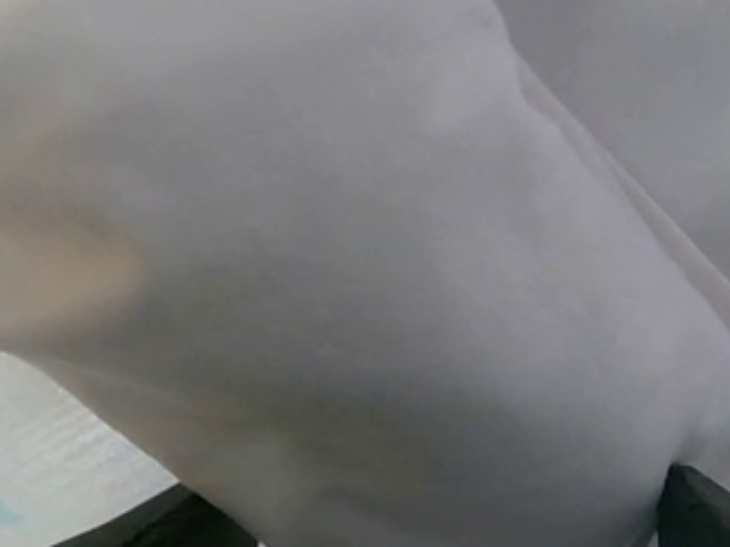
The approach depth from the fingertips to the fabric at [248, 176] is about 0.8 cm.
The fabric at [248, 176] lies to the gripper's left.
